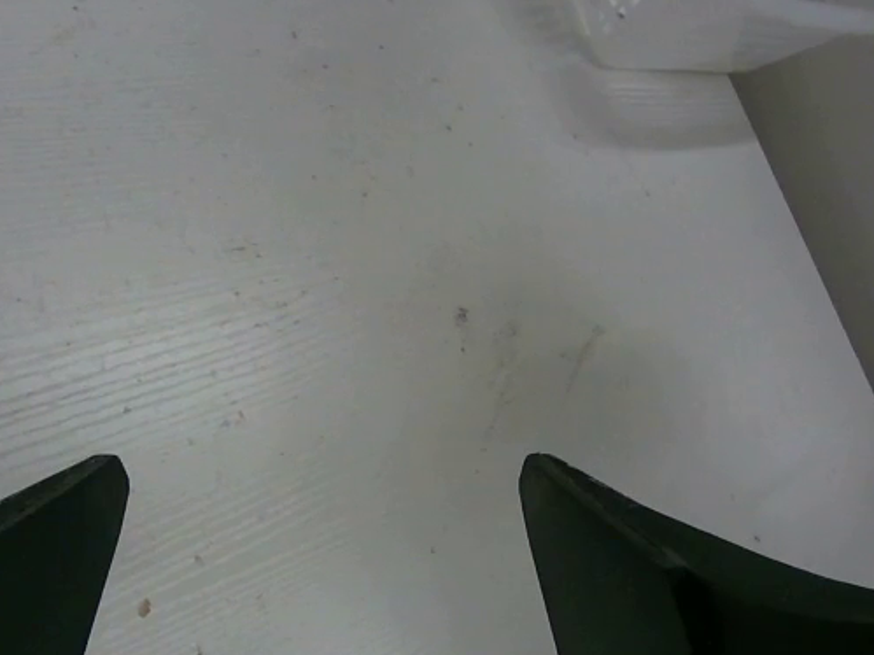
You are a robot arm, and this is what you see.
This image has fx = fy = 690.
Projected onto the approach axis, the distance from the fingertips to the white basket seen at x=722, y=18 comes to 33 centimetres.
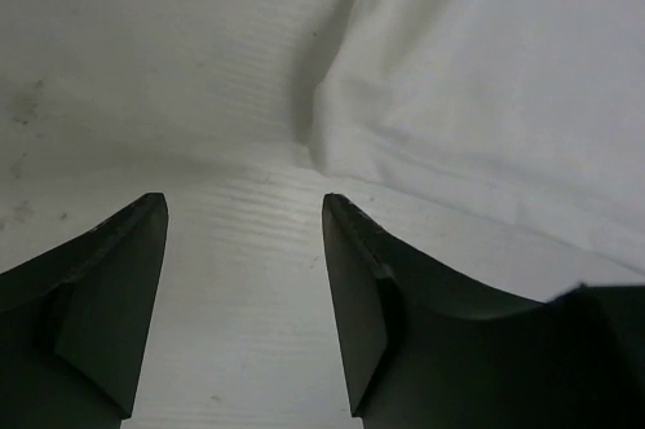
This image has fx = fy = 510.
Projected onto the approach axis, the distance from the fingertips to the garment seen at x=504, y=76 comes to 5 centimetres.
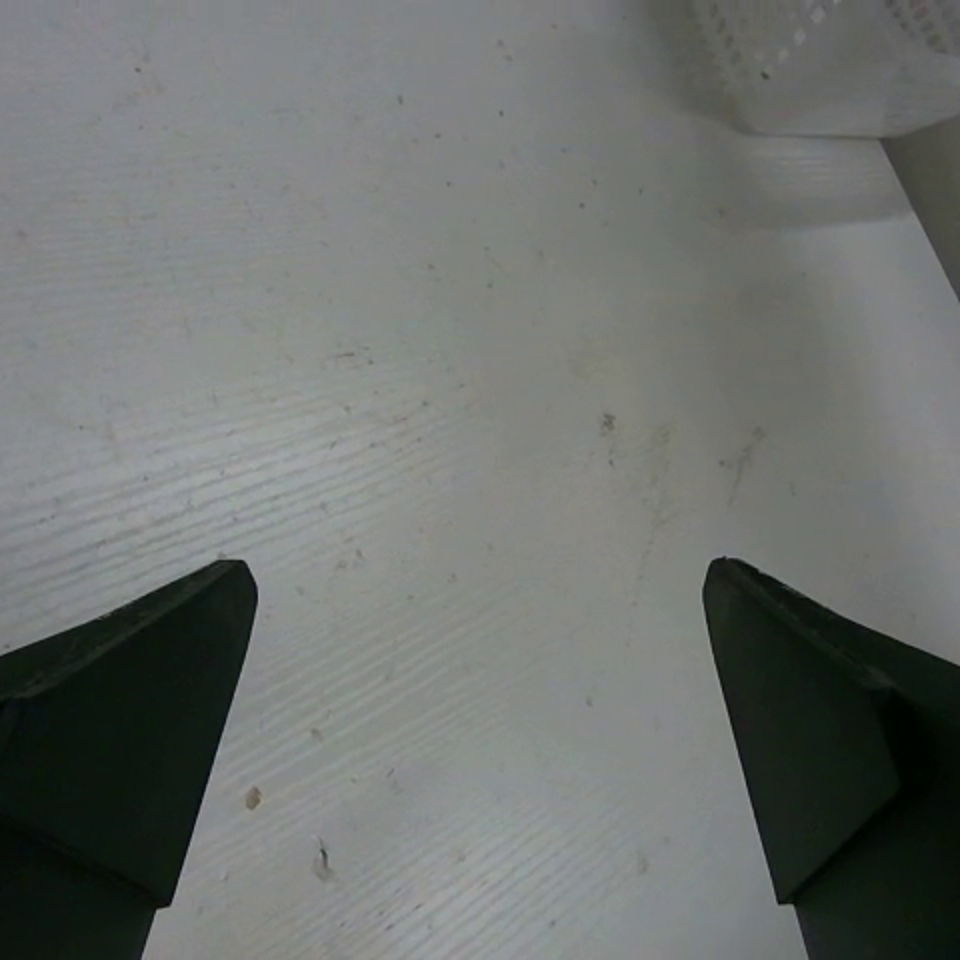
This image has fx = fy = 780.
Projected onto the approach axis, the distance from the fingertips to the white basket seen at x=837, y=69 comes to 34 centimetres.
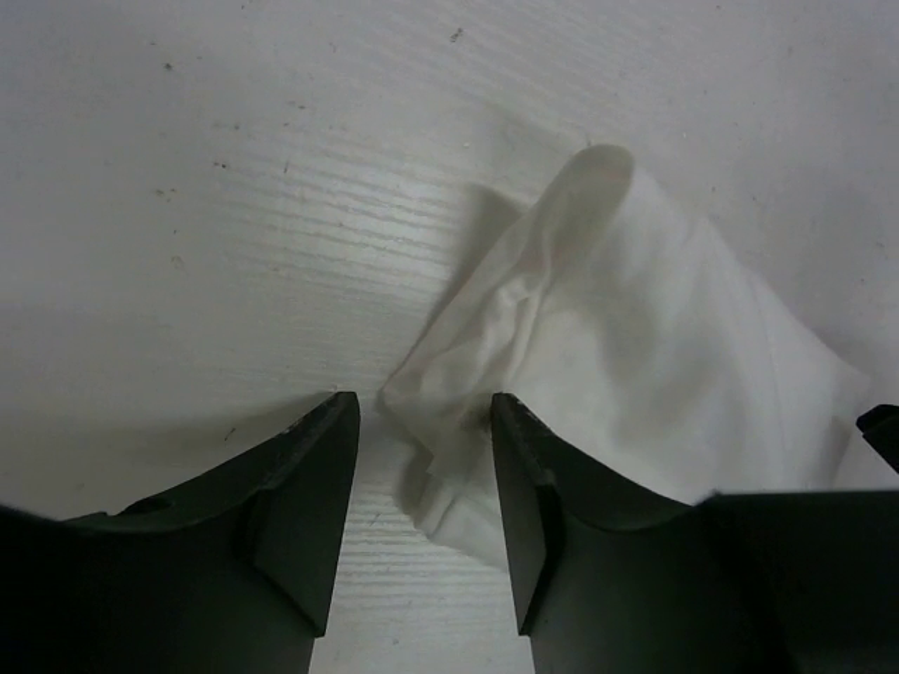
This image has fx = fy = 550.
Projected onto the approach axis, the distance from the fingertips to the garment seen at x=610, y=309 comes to 2 centimetres.
